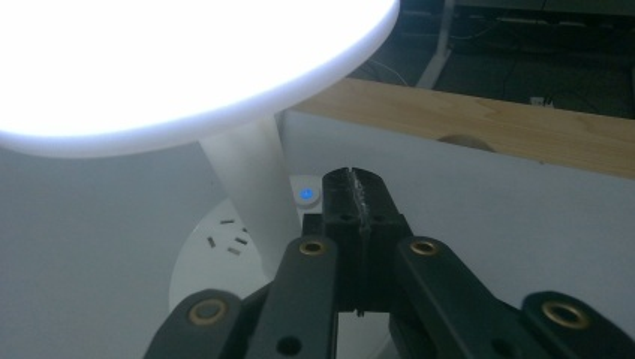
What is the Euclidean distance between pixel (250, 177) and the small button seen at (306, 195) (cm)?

~8.3 cm

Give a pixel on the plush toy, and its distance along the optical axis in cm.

not in this picture

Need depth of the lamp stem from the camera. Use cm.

~10.2 cm

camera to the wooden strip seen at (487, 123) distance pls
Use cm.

~28.9 cm

